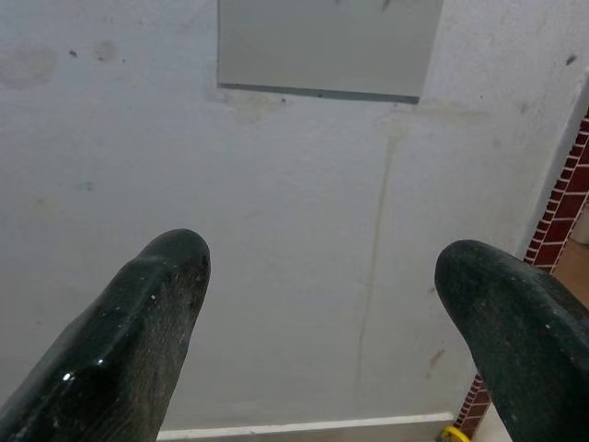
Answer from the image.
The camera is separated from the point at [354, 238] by 65.8 centimeters.
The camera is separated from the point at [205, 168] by 56.5 centimeters.
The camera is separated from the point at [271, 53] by 50.2 centimeters.
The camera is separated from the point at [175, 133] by 53.6 centimeters.
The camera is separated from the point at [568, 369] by 5.9 centimeters.
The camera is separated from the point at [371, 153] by 58.8 centimeters.
